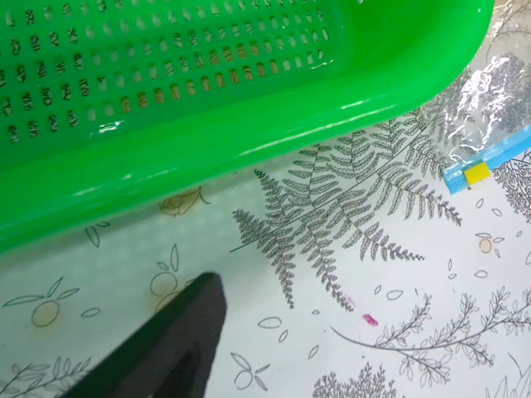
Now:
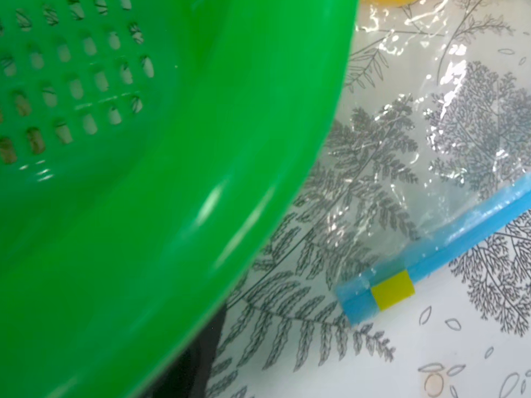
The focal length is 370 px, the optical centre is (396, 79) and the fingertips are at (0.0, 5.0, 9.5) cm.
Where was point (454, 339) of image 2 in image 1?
[497, 221]
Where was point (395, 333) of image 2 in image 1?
[461, 210]
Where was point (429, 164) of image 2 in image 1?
[480, 112]
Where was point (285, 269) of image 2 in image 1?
[399, 160]
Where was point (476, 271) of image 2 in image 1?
[511, 183]
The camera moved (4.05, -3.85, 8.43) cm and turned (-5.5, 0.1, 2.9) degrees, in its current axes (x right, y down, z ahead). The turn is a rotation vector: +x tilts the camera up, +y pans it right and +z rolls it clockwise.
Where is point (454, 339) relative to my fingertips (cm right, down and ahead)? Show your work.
Same point in image 1: (497, 221)
Lens distortion: small
Without the rotation = (497, 221) rotated by (5.5, -0.1, -2.9) degrees = (499, 177)
Disparity in y = 177 - 339 = -162 px
Pixels from centre = 177 - 79 = 98 px
Depth = (focal length * move down - pixels from centre * move ahead) / disparity = (370 * (-3.85) - 98 * 8.43) / (-162) = (-1424.5 - 826.14) / (-162) = -2250.64 / (-162) = 13.9 cm
Right of the camera: about 2.2 cm
Down from the camera: about 9.2 cm
From the fingertips = (right, down, depth) - fingertips = (2.2, 9.2, 13.9) - (0.0, 5.0, 9.5) = (2.2, 4.2, 4.4) cm
Is that point where the fingertips would close? no
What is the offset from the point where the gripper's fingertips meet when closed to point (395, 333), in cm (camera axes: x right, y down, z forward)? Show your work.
Same point in image 1: (461, 210)
Lens distortion: small
Without the rotation = (461, 210) rotated by (5.5, -0.1, -2.9) degrees = (464, 168)
Disparity in y = 168 - 333 = -165 px
Pixels from centre = 168 - 79 = 89 px
Depth = (focal length * move down - pixels from centre * move ahead) / disparity = (370 * (-3.85) - 89 * 8.43) / (-165) = (-1424.5 - 750.27) / (-165) = -2174.77 / (-165) = 13.2 cm
Right of the camera: about 0.0 cm
Down from the camera: about 8.5 cm
From the fingertips = (right, down, depth) - fingertips = (0.0, 8.5, 13.2) - (0.0, 5.0, 9.5) = (0.0, 3.5, 3.7) cm
Is that point where the fingertips would close? no
